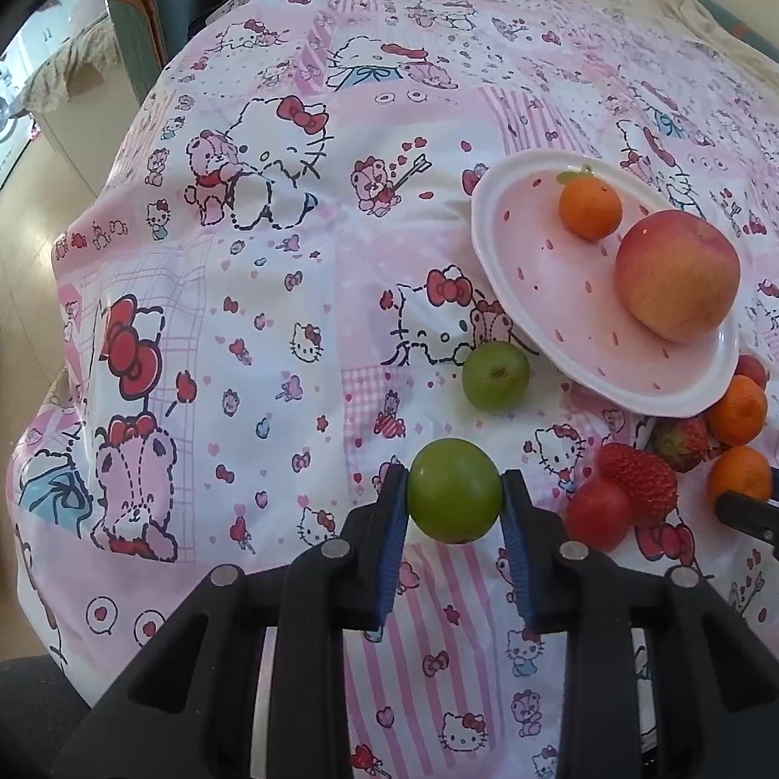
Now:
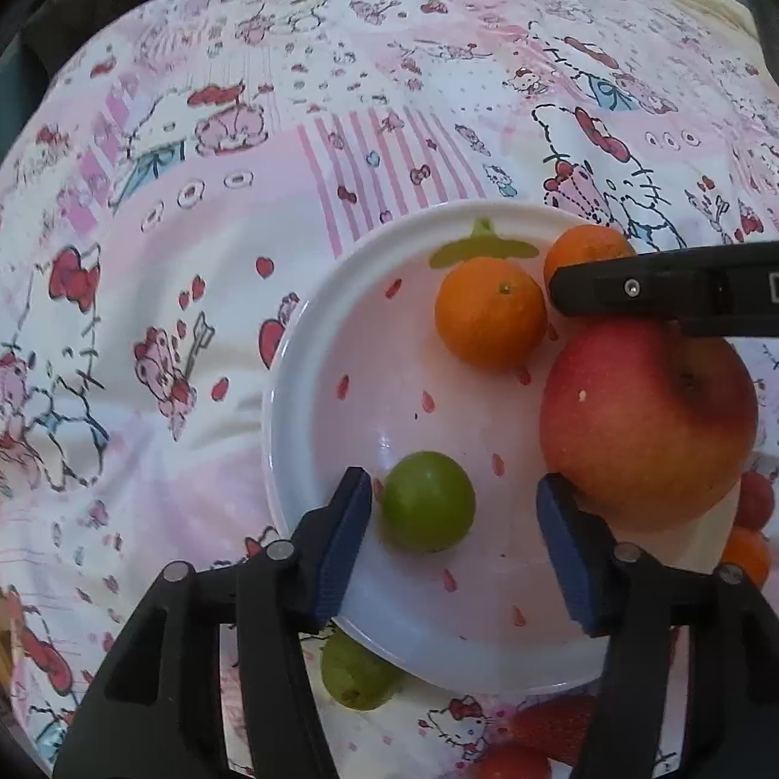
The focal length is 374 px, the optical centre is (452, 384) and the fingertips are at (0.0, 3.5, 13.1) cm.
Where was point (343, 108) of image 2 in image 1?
[505, 87]
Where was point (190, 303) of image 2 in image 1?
[413, 148]
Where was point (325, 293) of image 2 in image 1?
[502, 169]
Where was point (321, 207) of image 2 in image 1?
[499, 130]
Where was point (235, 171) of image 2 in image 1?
[443, 96]
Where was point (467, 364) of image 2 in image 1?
[573, 233]
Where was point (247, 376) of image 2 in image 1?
[451, 193]
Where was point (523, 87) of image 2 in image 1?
[612, 107]
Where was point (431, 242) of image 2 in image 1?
[558, 167]
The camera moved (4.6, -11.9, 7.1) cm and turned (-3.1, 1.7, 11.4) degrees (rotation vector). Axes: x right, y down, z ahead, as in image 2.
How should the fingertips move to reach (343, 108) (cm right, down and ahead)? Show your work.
In image 1: (505, 87)
Lens distortion: too large to triangulate
Depth ≈ 15.9 cm
Right of the camera ≈ -6.0 cm
Down from the camera ≈ -15.2 cm
From the fingertips = (right, down, depth) - fingertips = (-6.0, -15.2, 15.9) - (0.0, 3.5, 13.1) = (-6.0, -18.7, 2.8) cm
Between the fingers? no
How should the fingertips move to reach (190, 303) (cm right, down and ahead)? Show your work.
In image 1: (413, 148)
Lens distortion: too large to triangulate
Depth ≈ 12.3 cm
Right of the camera ≈ -10.7 cm
Down from the camera ≈ -3.3 cm
From the fingertips = (right, down, depth) - fingertips = (-10.7, -3.3, 12.3) - (0.0, 3.5, 13.1) = (-10.7, -6.8, -0.8) cm
Between the fingers? no
